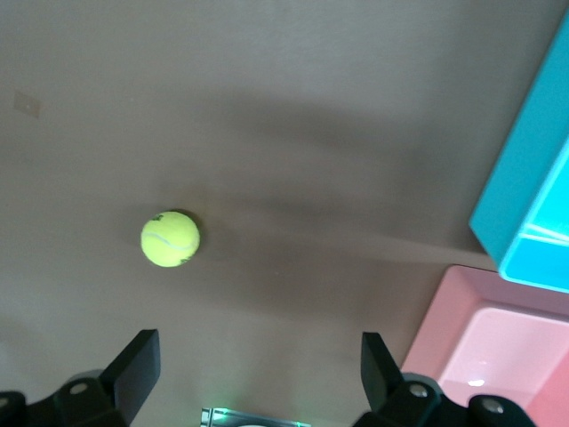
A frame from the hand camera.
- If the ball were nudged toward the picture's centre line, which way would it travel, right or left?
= right
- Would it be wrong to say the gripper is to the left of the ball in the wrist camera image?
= yes
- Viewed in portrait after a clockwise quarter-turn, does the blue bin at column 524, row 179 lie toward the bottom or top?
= bottom
